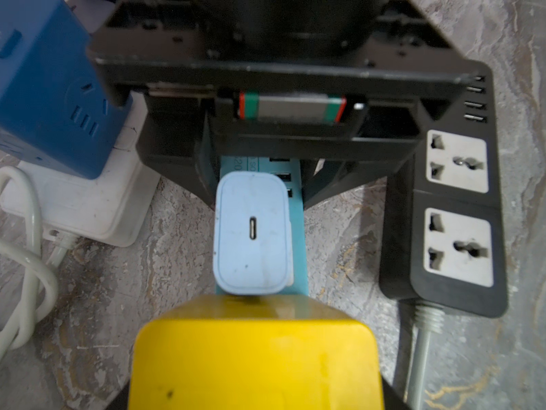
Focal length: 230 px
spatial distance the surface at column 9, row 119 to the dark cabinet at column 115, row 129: no dark cabinet visible
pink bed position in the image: pink bed not found
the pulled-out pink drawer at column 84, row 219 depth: not in the image
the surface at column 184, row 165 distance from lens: 0.079 m
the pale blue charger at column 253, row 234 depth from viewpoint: 0.083 m
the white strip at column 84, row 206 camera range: 0.125 m
